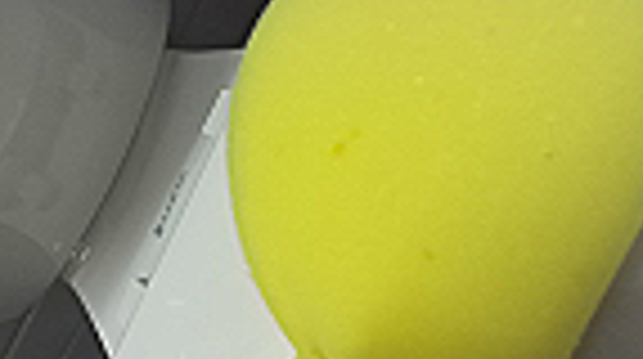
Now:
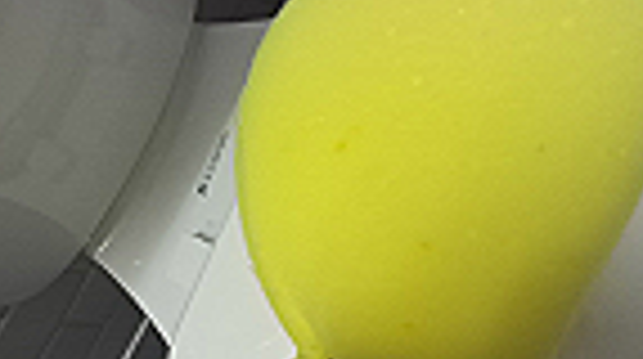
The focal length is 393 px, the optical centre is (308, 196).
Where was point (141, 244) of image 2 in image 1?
[101, 282]
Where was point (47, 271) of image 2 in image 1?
[26, 296]
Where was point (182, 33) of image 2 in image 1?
[151, 64]
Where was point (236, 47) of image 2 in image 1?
[197, 82]
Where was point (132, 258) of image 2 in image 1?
[93, 295]
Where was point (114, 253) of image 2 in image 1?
[81, 287]
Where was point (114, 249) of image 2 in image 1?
[81, 282]
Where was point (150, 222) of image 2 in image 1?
[110, 261]
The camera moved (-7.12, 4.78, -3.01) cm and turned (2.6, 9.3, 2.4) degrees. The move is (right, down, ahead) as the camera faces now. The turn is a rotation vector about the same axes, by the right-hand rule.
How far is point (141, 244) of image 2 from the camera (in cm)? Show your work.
In image 1: (101, 282)
Lens distortion: small
With the camera's turn undone = (101, 282) rotated by (-2.6, -9.3, -2.4) degrees = (13, 323)
Disparity in x = 13 - 141 = -128 px
Pixels from centre = 13 - 308 = -295 px
Depth = (focal length * move right - pixels from centre * move ahead) / disparity = (393 * (-7.12) - (-295) * (-3.01)) / (-128) = (-2798.16 - 887.95) / (-128) = -3686.11 / (-128) = 28.8 cm
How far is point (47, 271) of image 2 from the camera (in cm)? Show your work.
In image 1: (26, 296)
Lens distortion: small
With the camera's turn undone = (26, 296) rotated by (-2.6, -9.3, -2.4) degrees = (-84, 347)
Disparity in x = -84 - 47 = -131 px
Pixels from centre = -84 - 308 = -392 px
Depth = (focal length * move right - pixels from centre * move ahead) / disparity = (393 * (-7.12) - (-392) * (-3.01)) / (-131) = (-2798.16 - 1179.92) / (-131) = -3978.08 / (-131) = 30.4 cm
